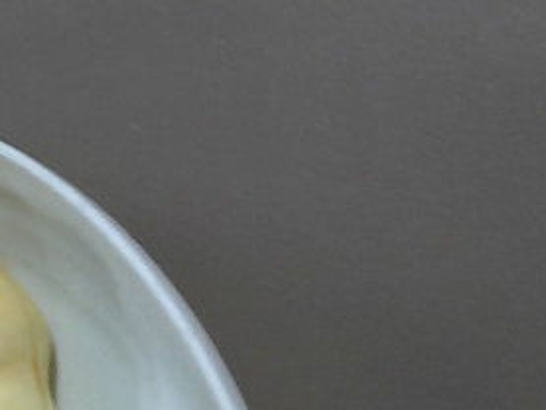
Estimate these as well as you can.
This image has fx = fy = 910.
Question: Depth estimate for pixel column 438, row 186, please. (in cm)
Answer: Pixel column 438, row 186 sits about 18.5 cm away.

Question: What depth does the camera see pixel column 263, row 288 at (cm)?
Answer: About 19.0 cm.

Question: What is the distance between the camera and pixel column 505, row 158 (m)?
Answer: About 0.184 m.

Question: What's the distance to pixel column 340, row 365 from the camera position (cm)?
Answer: Approximately 18.8 cm.

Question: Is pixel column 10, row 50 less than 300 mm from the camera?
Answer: yes

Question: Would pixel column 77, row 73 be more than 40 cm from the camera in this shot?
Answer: no

